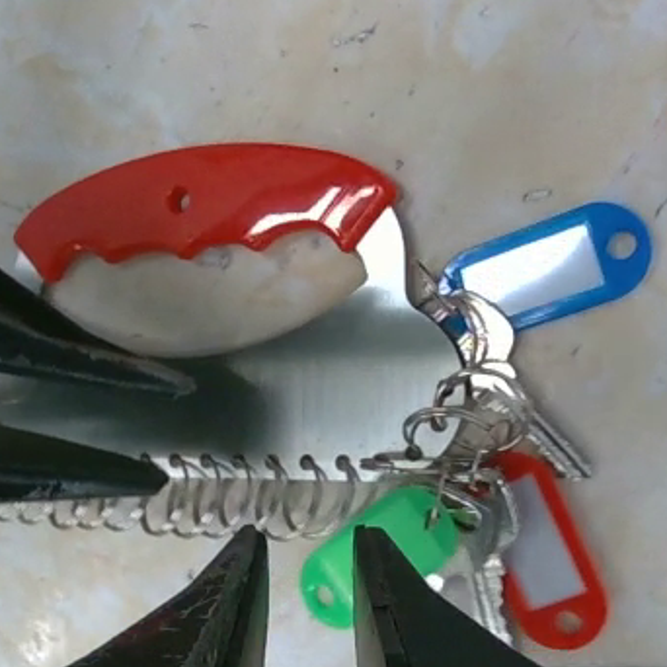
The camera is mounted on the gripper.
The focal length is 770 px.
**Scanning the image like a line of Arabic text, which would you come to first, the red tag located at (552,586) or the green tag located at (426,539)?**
the red tag

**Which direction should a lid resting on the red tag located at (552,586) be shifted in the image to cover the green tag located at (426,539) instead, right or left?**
left

